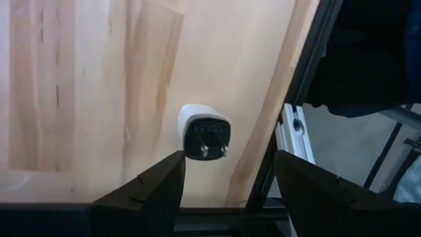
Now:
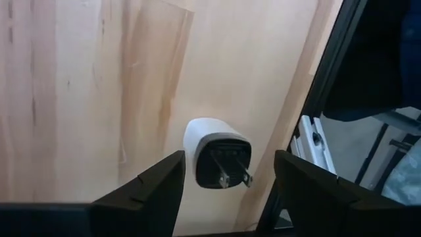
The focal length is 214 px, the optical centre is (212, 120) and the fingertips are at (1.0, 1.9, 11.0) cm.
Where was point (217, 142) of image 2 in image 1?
[200, 120]
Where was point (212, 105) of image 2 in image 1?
[202, 93]
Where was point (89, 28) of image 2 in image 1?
[101, 29]
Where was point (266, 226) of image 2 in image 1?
[255, 205]
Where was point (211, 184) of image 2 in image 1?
[196, 155]
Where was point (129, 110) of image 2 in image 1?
[131, 97]
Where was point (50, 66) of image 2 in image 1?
[71, 60]
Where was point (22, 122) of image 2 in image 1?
[48, 105]
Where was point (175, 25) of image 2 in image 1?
[168, 26]
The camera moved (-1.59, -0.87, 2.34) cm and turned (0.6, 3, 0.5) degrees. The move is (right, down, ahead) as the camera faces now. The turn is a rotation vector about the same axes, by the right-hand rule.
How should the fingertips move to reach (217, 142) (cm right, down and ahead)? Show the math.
In image 1: (200, 120)
Lens distortion: small
Without the rotation = (200, 120) rotated by (-0.6, -3, -0.5) degrees = (189, 122)
Shift in x = 189 - 217 = -28 px
Pixels from centre = 189 - 212 = -23 px
Depth = (focal length * move right - pixels from centre * move ahead) / shift = (214 * (-1.59) - (-23) * 2.34) / (-28) = (-340.26 - (-53.82)) / (-28) = -286.44 / (-28) = 10.2 cm
Right of the camera = (x - centre x) * depth / focal length = (217 - 212) * 10.2 / 214 = 0.2 cm
Down from the camera = (y - centre y) * depth / focal length = (142 - 120) * 10.2 / 214 = 1.0 cm
Offset = (right, down, depth) - fingertips = (0.2, 1.0, 10.2) - (1.0, 1.9, 11.0) = (-0.8, -0.9, -0.8) cm
Between the fingers? maybe
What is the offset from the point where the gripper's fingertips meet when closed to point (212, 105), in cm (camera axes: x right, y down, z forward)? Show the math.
In image 1: (202, 93)
Lens distortion: small
Without the rotation = (202, 93) rotated by (-0.6, -3, -0.5) degrees = (191, 95)
Shift in x = 191 - 212 = -21 px
Pixels from centre = 191 - 212 = -21 px
Depth = (focal length * move right - pixels from centre * move ahead) / shift = (214 * (-1.59) - (-21) * 2.34) / (-21) = (-340.26 - (-49.14)) / (-21) = -291.12 / (-21) = 13.9 cm
Right of the camera = (x - centre x) * depth / focal length = (212 - 212) * 13.9 / 214 = 0.0 cm
Down from the camera = (y - centre y) * depth / focal length = (105 - 120) * 13.9 / 214 = -1.0 cm
Offset = (right, down, depth) - fingertips = (0.0, -1.0, 13.9) - (1.0, 1.9, 11.0) = (-1.0, -2.9, 2.9) cm
Between the fingers? no
